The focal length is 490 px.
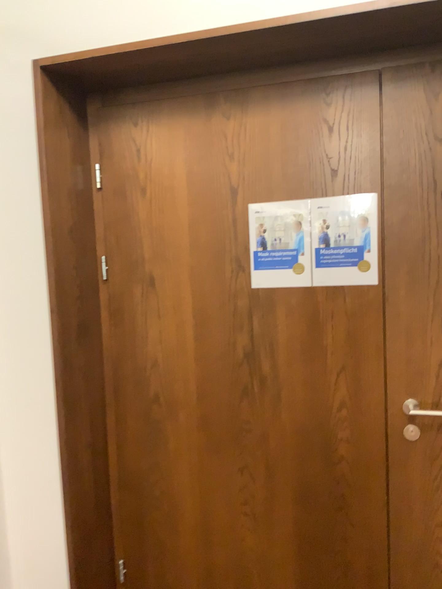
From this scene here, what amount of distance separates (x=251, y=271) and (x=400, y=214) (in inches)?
20.9

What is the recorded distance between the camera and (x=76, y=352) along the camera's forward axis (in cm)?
177

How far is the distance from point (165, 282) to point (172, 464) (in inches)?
27.6

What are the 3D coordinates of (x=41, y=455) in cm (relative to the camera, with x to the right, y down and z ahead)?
(-63, 59, 173)

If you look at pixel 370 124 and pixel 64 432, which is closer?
pixel 370 124

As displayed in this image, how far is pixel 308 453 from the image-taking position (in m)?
1.74

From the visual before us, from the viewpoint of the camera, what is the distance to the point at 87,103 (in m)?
1.80

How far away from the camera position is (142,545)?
6.33ft

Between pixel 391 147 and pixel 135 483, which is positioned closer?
pixel 391 147

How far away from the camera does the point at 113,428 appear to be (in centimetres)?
197

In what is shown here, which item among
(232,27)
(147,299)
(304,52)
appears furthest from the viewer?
(147,299)

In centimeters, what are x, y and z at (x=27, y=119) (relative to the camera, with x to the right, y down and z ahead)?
(-64, -56, 163)

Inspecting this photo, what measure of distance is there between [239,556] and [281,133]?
5.06 ft

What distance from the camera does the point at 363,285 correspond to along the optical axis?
1.62 m

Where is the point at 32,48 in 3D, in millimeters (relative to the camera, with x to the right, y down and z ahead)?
(-619, -790, 1609)

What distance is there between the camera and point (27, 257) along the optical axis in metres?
1.68

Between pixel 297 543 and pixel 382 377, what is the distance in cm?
69

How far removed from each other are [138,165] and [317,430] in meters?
1.16

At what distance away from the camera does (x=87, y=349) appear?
1.82m

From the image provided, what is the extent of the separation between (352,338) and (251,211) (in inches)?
21.9

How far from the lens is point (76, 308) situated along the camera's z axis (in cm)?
179

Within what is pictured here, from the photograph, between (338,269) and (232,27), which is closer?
(232,27)

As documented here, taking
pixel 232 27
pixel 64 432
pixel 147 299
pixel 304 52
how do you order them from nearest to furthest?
pixel 232 27, pixel 304 52, pixel 64 432, pixel 147 299
